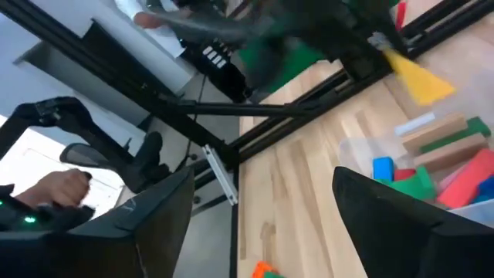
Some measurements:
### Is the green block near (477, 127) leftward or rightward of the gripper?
right

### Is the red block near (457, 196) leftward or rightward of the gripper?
right

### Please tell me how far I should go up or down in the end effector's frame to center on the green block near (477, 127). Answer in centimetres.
down 3.9 cm

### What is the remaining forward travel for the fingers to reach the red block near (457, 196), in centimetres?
around 13.4 cm

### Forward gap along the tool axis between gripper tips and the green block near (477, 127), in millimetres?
around 190 mm

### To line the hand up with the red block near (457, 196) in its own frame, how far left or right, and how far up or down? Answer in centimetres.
right 21.9 cm / down 9.9 cm

